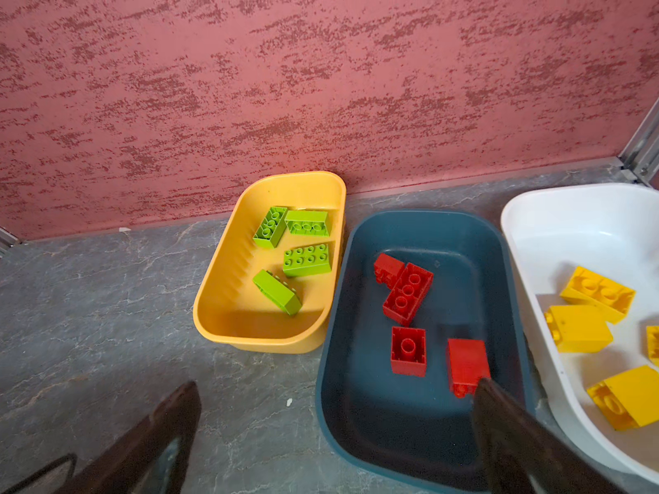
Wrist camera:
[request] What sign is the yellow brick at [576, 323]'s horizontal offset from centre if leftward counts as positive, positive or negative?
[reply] Negative.
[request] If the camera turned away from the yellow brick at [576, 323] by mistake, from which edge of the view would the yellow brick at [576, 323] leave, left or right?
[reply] Right.
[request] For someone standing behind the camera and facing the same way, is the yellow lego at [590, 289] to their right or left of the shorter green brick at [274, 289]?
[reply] Right.
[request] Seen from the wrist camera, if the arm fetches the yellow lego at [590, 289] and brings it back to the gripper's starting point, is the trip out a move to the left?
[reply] No.
